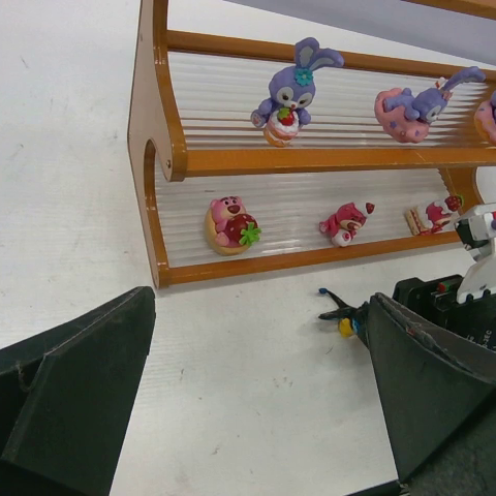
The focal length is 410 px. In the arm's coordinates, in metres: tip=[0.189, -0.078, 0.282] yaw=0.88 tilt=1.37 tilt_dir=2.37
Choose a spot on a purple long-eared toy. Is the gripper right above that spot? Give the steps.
Purple long-eared toy: pixel (291, 87)
Where the gripper would land: (160, 391)
Offset right in the picture ≈ 0.043 m
Offset up in the picture ≈ 0.195 m
Picture right, in the arm's axes = (cos(yaw), sin(yaw)) = (cos(0.88), sin(0.88)) = (0.637, 0.771)
Picture up, in the arm's axes = (-sin(yaw), cos(yaw)) = (-0.771, 0.637)
Move = offset right × picture right + offset up × picture up = 0.043 × (0.637, 0.771) + 0.195 × (-0.771, 0.637) = (-0.123, 0.157) m
Target = tip + move = (0.189, -0.078) + (-0.123, 0.157) = (0.066, 0.079) m
Length of the move = √((-0.123)² + 0.157²) = 0.199 m
Lined up (within 0.02 m)? 0.199 ≥ 0.02, so no
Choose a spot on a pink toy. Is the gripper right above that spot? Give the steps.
Pink toy: pixel (347, 221)
Where the gripper would land: (160, 391)
Offset right in the picture ≈ 0.185 m
Offset up in the picture ≈ 0.198 m
Picture right, in the arm's axes = (cos(yaw), sin(yaw)) = (cos(0.88), sin(0.88)) = (0.637, 0.771)
Picture up, in the arm's axes = (-sin(yaw), cos(yaw)) = (-0.771, 0.637)
Move = offset right × picture right + offset up × picture up = 0.185 × (0.637, 0.771) + 0.198 × (-0.771, 0.637) = (-0.035, 0.269) m
Target = tip + move = (0.189, -0.078) + (-0.035, 0.269) = (0.154, 0.191) m
Length of the move = √((-0.035)² + 0.269²) = 0.271 m
Lined up (within 0.02 m)? 0.271 ≥ 0.02, so no
